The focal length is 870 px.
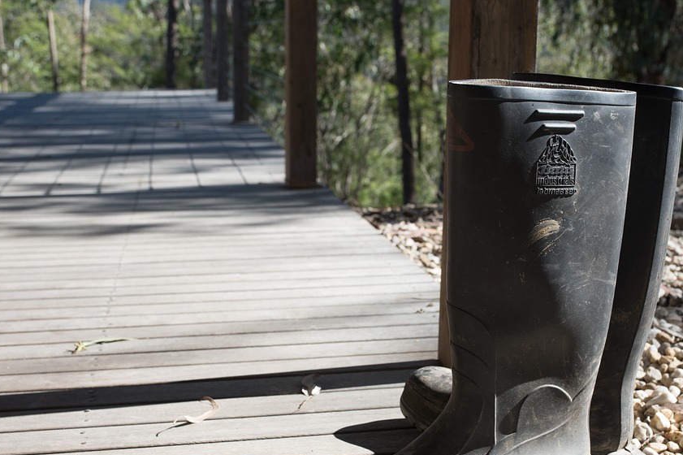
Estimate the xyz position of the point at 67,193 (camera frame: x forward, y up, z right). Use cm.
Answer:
(416, 16, -128)

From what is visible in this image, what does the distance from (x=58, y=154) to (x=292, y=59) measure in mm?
1981

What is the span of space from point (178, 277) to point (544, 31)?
47.6 ft

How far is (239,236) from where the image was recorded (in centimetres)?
333

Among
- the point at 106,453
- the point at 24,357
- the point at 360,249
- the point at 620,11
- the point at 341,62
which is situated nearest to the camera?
the point at 106,453

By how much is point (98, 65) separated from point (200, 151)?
22.6m

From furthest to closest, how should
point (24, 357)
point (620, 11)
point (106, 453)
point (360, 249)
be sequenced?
point (620, 11) → point (360, 249) → point (24, 357) → point (106, 453)

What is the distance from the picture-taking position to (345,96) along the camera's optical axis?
1194 centimetres

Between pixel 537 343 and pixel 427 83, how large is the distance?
13.8 metres

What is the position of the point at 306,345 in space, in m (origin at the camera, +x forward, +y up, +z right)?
(2.11, -0.29, -0.08)

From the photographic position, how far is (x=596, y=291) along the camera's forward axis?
1.23 metres

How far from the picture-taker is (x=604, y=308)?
1.25 m

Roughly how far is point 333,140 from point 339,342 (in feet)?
28.6

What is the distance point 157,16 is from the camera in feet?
70.3

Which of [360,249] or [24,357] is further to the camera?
[360,249]

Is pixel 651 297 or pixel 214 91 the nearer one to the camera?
pixel 651 297

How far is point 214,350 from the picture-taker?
6.81 ft

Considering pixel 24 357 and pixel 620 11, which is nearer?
pixel 24 357

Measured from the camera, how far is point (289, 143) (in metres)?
4.28

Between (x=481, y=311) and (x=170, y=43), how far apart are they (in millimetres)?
14078

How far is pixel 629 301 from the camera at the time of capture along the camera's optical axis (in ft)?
4.35

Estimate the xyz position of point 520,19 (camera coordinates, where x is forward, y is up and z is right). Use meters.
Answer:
(1.75, 0.41, 0.36)

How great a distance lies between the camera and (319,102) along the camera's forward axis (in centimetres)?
1119
